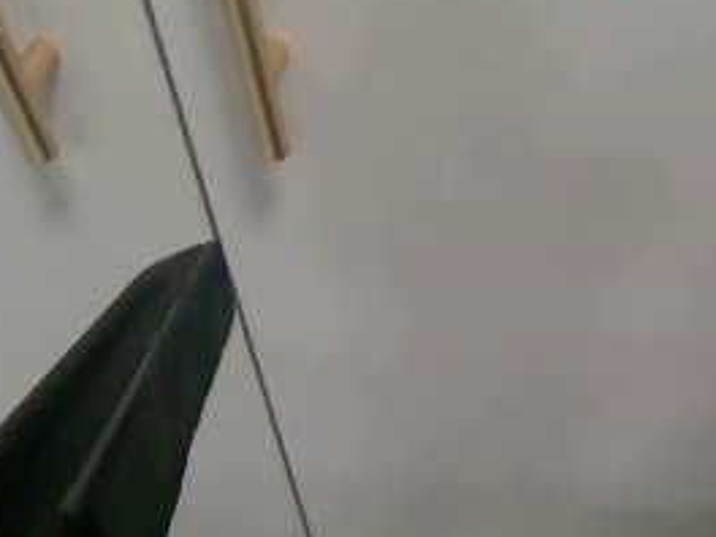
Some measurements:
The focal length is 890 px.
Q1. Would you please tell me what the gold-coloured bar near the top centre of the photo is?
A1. It is a handle for opening a cabinet door.

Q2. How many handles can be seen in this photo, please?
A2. There are two handles in view.

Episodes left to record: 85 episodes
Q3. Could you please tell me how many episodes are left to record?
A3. There are 85 episodes left to record.

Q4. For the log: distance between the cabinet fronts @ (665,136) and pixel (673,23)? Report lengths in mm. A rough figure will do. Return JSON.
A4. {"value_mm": 45}

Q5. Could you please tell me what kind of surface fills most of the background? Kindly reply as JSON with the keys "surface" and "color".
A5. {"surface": "cabinet doors", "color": "light grey"}

